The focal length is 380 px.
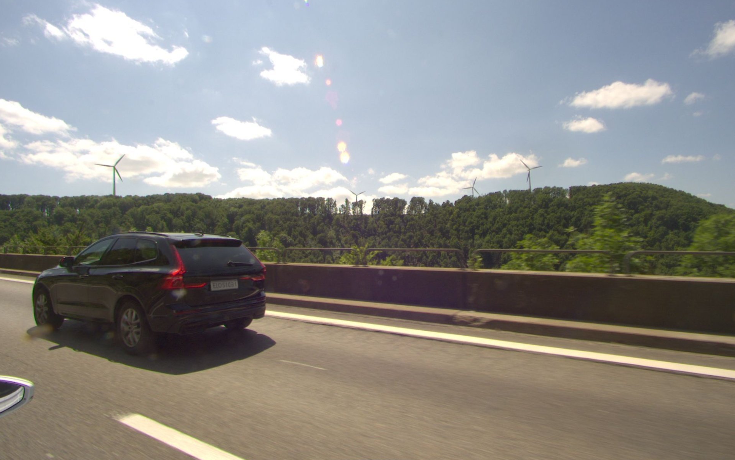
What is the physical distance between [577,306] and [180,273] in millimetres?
6029

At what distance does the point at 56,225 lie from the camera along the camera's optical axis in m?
27.9

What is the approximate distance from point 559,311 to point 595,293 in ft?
2.01

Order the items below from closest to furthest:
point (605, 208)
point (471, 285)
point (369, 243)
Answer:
point (471, 285)
point (605, 208)
point (369, 243)

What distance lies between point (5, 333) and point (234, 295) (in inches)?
178

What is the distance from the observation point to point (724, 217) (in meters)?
12.5

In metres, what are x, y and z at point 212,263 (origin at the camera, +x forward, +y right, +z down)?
(4.82, -1.98, 0.41)

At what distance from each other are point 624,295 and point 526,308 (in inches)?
57.9

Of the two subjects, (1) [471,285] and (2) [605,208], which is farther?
(2) [605,208]

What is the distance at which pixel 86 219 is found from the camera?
2605 cm

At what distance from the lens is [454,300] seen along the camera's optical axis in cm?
728

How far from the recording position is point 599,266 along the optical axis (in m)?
10.8

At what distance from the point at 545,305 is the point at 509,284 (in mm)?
656

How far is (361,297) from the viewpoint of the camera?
842 cm

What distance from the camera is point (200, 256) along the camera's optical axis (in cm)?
493

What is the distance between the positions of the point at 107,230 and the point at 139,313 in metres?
25.9

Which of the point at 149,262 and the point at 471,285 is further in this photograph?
the point at 471,285

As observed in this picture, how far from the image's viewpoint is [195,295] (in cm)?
457

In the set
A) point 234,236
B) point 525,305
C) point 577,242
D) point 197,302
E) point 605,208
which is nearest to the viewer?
point 197,302

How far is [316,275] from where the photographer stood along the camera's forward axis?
911cm

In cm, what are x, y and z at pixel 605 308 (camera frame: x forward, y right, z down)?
(599, 379, 120)

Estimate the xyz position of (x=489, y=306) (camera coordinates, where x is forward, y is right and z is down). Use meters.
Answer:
(6.92, 2.24, 1.37)

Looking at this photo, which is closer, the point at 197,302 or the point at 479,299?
the point at 197,302
